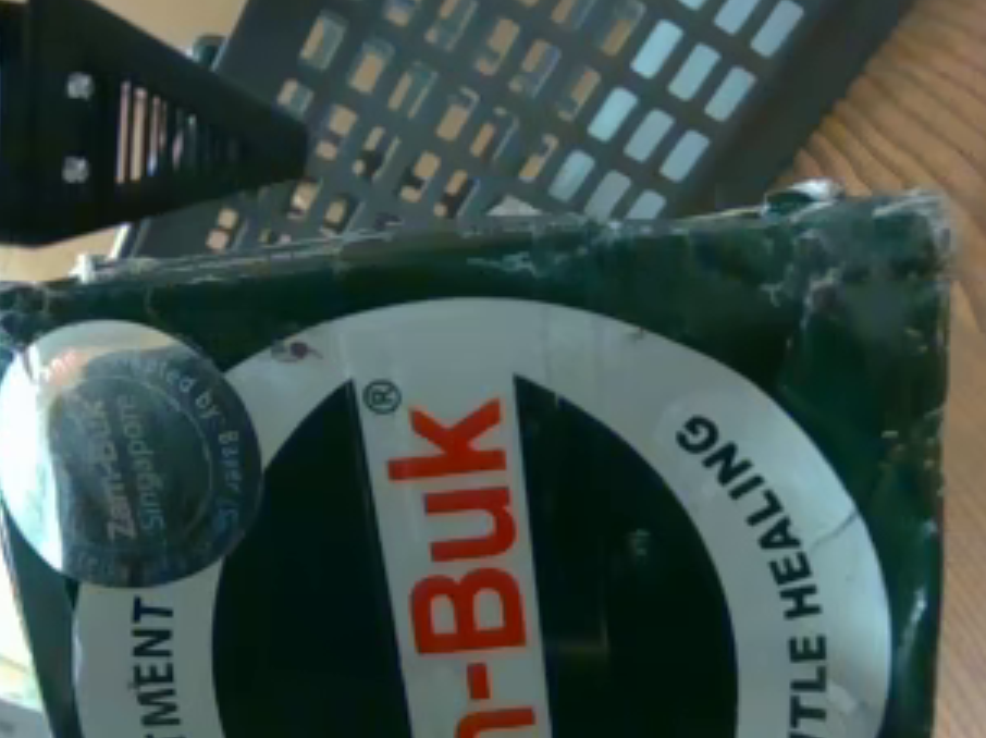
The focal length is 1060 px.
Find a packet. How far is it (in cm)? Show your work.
Pixel: (468, 494)
Edge pixels: (41, 684), (938, 601)
Apparent size = √((938 − 41)² + (684 − 601)²) = 901 px
Real size ≈ 6.1 cm
Depth = focal length × real size / apparent size = 1060 × 6.1 / 901 = 7.2 cm
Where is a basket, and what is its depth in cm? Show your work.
Pixel: (556, 37)
Edge pixels: (219, 61), (903, 8)
Apparent size = √((903 − 219)² + (61 − 8)²) = 686 px
Real size ≈ 32.2 cm
Depth = focal length × real size / apparent size = 1060 × 32.2 / 686 = 49.8 cm
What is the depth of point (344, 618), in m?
0.071
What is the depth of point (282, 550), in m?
0.070
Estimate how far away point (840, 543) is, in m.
0.070
